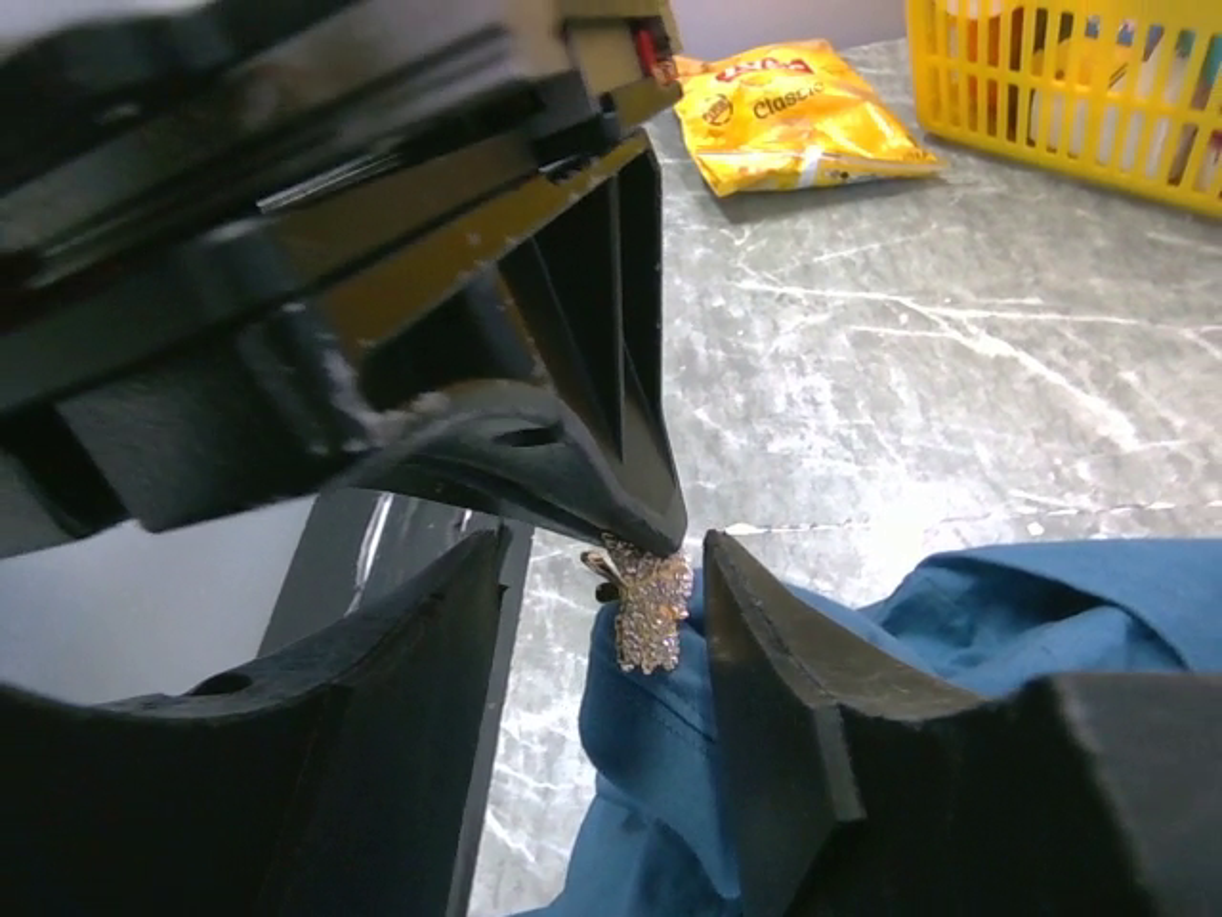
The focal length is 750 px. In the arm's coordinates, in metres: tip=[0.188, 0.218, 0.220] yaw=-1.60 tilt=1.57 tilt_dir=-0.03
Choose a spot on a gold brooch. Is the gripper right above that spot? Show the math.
Gold brooch: at (652, 583)
Spot straight below the gripper: (598, 547)
Error right in the picture ≈ 0.009 m
Error up in the picture ≈ -0.004 m
Picture right, in the arm's axes = (cos(yaw), sin(yaw)) = (cos(-1.60), sin(-1.60)) = (-0.029, -1.000)
Picture up, in the arm's axes = (-sin(yaw), cos(yaw)) = (1.000, -0.029)
Move = error right × picture right + error up × picture up = 0.009 × (-0.029, -1.000) + (-0.004) × (1.000, -0.029) = (-0.004, -0.009) m
Target = tip + move = (0.188, 0.218) + (-0.004, -0.009) = (0.184, 0.209) m
Length of the move = √((-0.004)² + (-0.009)²) = 0.010 m
Lined up (within 0.02 m)? 0.010 < 0.02, so yes
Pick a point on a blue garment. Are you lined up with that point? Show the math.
Blue garment: at (990, 619)
Spot straight below the gripper: (598, 547)
Error right in the picture ≈ 0.116 m
Error up in the picture ≈ 0.066 m (measured parallel to the ground, though from here the point appears below the landing spot)
Picture right, in the arm's axes = (cos(yaw), sin(yaw)) = (cos(-1.60), sin(-1.60)) = (-0.029, -1.000)
Picture up, in the arm's axes = (-sin(yaw), cos(yaw)) = (1.000, -0.029)
Move = error right × picture right + error up × picture up = 0.116 × (-0.029, -1.000) + 0.066 × (1.000, -0.029) = (0.063, -0.118) m
Target = tip + move = (0.188, 0.218) + (0.063, -0.118) = (0.251, 0.100) m
Length of the move = √(0.063² + (-0.118)²) = 0.134 m
Lined up (within 0.02 m)? 0.134 ≥ 0.02, so no
